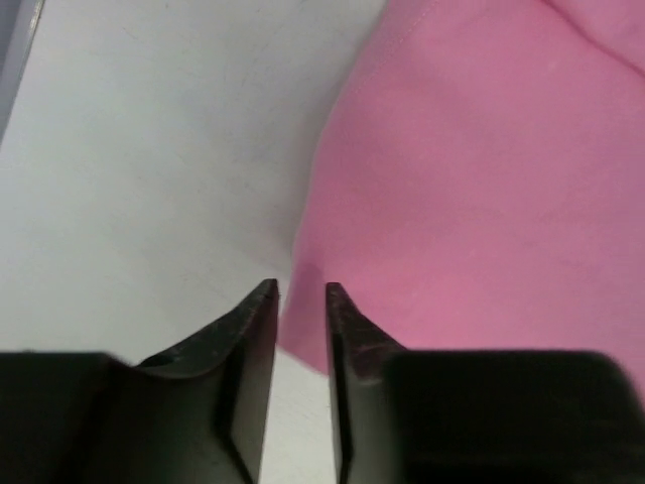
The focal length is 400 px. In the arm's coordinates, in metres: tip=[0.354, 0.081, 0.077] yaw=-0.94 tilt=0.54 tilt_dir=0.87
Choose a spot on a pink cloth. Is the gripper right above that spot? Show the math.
Pink cloth: pixel (476, 211)
Spot straight below the gripper: (321, 237)
Gap right in the image ≈ 0.074 m
Gap up in the image ≈ 0.017 m
Image right, in the arm's axes = (cos(yaw), sin(yaw)) = (cos(-0.94), sin(-0.94)) = (0.590, -0.808)
Image up, in the arm's axes = (-sin(yaw), cos(yaw)) = (0.808, 0.590)
Move = gap right × image right + gap up × image up = 0.074 × (0.590, -0.808) + 0.017 × (0.808, 0.590) = (0.057, -0.050) m
Goal = tip + move = (0.354, 0.081) + (0.057, -0.050) = (0.411, 0.031) m
Length of the move = √(0.057² + (-0.050)²) = 0.076 m
Lined up (within 0.02 m)? 0.076 ≥ 0.02, so no
